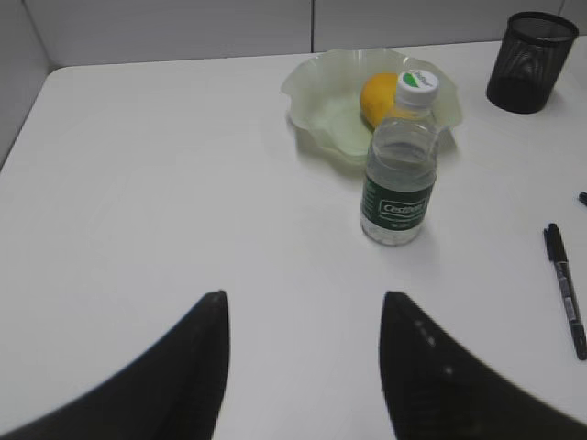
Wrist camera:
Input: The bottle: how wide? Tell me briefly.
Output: Roughly 2.2 inches.
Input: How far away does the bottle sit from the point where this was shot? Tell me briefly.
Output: 14.6 inches or so.
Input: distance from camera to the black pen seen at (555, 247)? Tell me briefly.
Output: Close to 17.1 inches.
